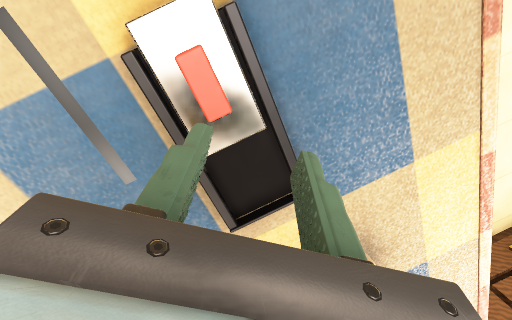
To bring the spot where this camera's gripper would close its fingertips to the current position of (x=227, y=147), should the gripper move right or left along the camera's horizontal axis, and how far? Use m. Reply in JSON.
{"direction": "left", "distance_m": 0.025}

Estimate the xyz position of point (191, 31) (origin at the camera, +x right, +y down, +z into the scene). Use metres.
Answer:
(-0.044, -0.088, 0.182)

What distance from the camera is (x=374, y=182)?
0.298 m

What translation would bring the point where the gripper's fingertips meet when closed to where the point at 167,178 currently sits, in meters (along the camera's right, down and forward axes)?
(-0.031, 0.011, -0.057)

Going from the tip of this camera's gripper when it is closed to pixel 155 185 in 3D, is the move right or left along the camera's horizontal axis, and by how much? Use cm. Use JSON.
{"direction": "left", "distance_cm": 3.3}

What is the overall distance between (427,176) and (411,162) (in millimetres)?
34

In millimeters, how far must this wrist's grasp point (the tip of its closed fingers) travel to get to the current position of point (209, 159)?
100

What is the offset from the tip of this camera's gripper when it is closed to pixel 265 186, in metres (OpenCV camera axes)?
(0.011, 0.031, 0.116)

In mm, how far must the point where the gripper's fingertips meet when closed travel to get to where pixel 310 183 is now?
43

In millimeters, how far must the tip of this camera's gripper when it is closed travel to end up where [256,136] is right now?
92

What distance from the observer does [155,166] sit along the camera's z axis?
238 millimetres

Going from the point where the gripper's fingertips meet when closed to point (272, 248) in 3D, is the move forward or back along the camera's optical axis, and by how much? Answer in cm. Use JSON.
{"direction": "back", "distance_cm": 8.7}

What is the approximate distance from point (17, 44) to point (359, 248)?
0.799 feet

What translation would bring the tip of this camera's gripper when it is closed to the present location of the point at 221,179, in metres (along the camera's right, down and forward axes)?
(-0.032, 0.023, 0.102)

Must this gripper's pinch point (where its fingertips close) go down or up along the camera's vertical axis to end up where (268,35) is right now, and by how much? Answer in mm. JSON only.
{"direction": "up", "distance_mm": 95}

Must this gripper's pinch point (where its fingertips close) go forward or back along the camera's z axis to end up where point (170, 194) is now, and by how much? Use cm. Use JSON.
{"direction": "back", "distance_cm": 6.4}

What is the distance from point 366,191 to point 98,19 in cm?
29.4

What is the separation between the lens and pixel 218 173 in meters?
0.251

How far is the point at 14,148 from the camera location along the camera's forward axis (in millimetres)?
208

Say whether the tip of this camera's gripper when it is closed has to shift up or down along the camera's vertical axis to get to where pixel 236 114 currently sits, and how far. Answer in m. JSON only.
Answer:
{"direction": "up", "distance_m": 0.032}
